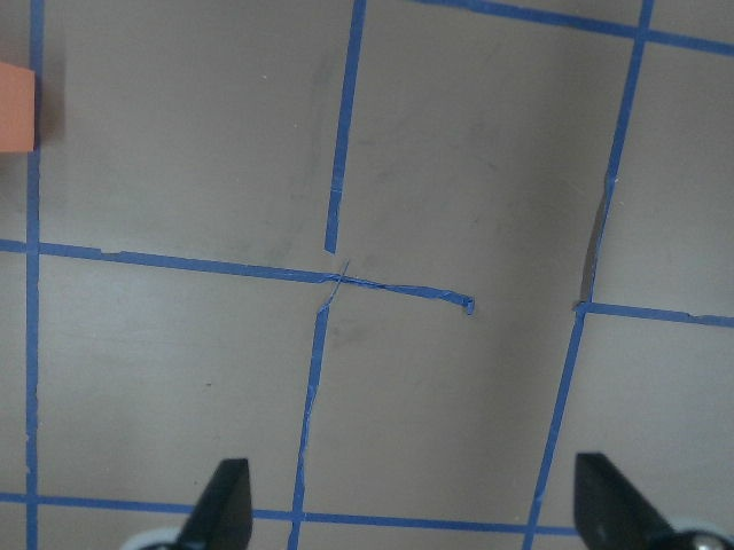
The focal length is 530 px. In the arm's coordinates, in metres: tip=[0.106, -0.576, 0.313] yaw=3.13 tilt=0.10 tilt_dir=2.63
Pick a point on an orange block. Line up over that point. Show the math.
Orange block: at (16, 80)
Where the gripper would land: (353, 288)
Error right in the picture ≈ -0.245 m
Error up in the picture ≈ 0.172 m
Picture right, in the arm's axes = (cos(yaw), sin(yaw)) = (cos(3.13), sin(3.13)) = (-1.000, 0.012)
Picture up, in the arm's axes = (-sin(yaw), cos(yaw)) = (-0.012, -1.000)
Move = error right * picture right + error up * picture up = -0.245 * (-1.000, 0.012) + 0.172 * (-0.012, -1.000) = (0.243, -0.175) m
Target = tip + move = (0.106, -0.576) + (0.243, -0.175) = (0.349, -0.751) m
Length of the move = sqrt(0.243^2 + (-0.175)^2) = 0.299 m
Lined up before moving (within 0.02 m)? 0.299 >= 0.02, so no
